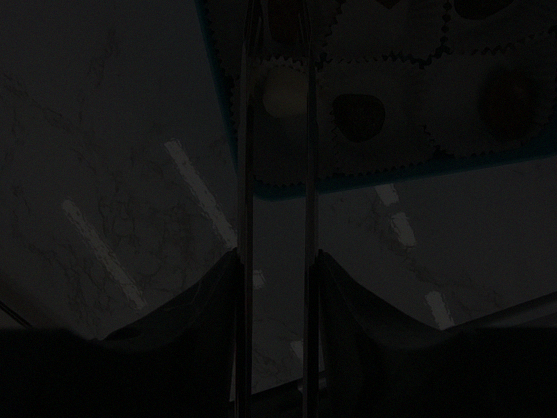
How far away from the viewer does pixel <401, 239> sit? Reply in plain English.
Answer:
I'd say 27.7 centimetres.
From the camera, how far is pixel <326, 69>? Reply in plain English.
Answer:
Roughly 21.9 centimetres from the viewpoint.
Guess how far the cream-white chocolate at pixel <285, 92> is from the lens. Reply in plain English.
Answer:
About 21.8 centimetres.
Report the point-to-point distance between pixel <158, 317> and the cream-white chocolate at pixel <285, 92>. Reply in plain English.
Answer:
approx 16.5 centimetres
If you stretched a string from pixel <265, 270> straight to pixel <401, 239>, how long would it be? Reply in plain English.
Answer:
I'd say 10.5 centimetres.
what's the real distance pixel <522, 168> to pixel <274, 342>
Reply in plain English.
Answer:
Approximately 23.0 centimetres.
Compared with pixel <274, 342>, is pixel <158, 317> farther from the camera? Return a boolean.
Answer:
False
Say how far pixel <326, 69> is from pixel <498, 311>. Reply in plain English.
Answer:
approx 22.9 centimetres
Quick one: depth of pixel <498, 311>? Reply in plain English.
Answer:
Its depth is about 29.3 centimetres.
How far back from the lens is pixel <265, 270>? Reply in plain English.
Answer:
Roughly 29.5 centimetres.
